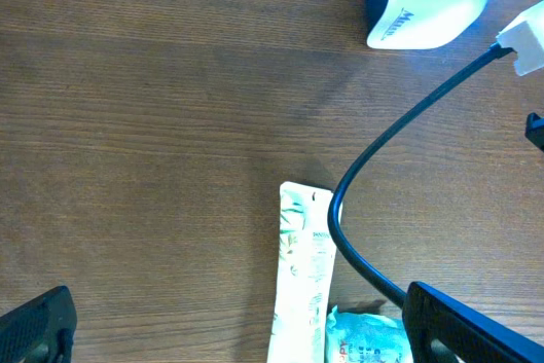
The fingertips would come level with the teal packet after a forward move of 4.6 inches.
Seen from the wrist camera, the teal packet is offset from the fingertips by 4.1 inches right.
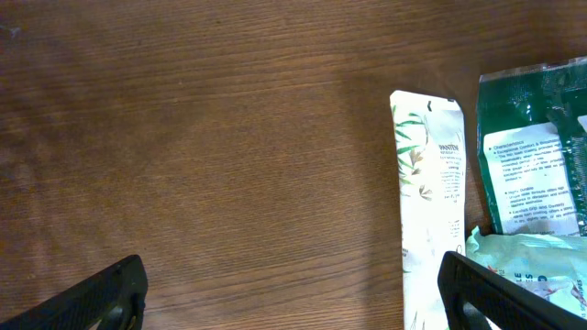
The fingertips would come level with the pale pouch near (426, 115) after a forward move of 5.0 inches.
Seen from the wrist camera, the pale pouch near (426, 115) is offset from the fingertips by 3.6 inches right.
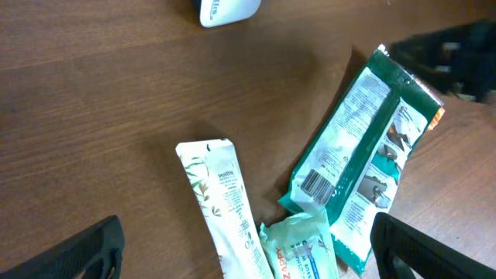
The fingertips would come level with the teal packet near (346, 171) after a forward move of 7.7 inches.
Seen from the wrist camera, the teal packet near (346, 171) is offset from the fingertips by 4.9 inches right.
